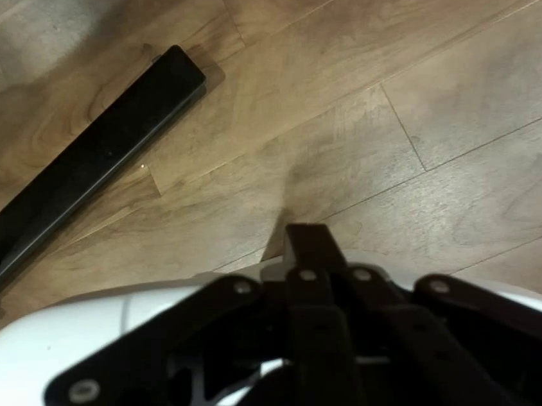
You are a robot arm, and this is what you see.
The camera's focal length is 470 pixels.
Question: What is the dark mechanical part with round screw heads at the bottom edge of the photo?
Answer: It appears to be part of the robot's own gripper.

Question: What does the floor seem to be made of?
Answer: It seems to be made of wood or wood-look planks.

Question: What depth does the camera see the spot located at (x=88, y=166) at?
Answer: Its depth is about 73.0 centimetres.

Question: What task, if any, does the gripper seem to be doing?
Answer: No clear task is going on; the gripper is just over the floor and isn't visibly holding anything.

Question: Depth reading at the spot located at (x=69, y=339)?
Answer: 19.2 centimetres.

